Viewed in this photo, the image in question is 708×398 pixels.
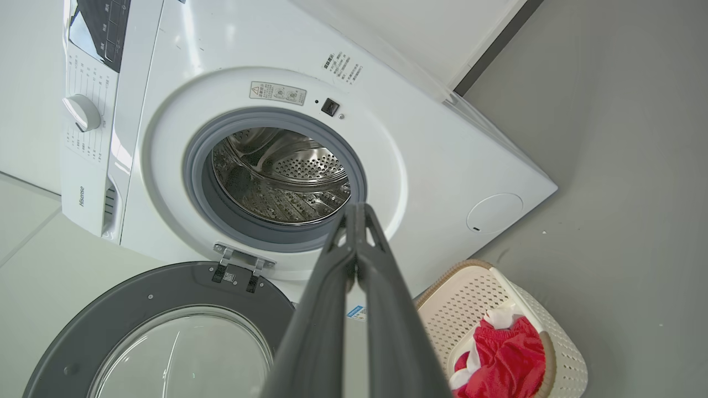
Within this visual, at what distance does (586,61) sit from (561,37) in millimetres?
140

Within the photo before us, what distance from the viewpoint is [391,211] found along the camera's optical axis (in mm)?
556

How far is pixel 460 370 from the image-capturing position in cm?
49.3

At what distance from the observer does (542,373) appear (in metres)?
0.386

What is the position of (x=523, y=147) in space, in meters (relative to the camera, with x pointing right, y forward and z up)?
(0.427, 0.671, 0.121)

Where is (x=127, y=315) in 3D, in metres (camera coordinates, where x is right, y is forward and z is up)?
(-0.394, 0.470, -0.211)

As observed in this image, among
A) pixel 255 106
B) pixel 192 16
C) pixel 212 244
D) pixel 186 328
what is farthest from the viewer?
pixel 212 244

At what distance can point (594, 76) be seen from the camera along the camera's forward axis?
0.575 meters

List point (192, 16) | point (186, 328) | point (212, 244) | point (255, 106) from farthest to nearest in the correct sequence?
point (212, 244), point (186, 328), point (255, 106), point (192, 16)

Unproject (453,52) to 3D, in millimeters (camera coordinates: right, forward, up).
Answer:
(342, 903, 481)

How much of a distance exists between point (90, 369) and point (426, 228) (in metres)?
0.634

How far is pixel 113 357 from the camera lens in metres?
0.438

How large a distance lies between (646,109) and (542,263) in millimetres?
332

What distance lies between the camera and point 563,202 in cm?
53.4

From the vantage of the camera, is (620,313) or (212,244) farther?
(212,244)

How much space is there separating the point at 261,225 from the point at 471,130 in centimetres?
48.8

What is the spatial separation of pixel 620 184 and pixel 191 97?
720 mm

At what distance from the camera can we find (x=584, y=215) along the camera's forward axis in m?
0.488

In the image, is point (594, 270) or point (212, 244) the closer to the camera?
point (594, 270)

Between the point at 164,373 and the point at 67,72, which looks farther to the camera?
the point at 164,373

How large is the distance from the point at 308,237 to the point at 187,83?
38.4 cm

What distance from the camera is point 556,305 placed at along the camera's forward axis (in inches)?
18.53

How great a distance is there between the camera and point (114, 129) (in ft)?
1.416
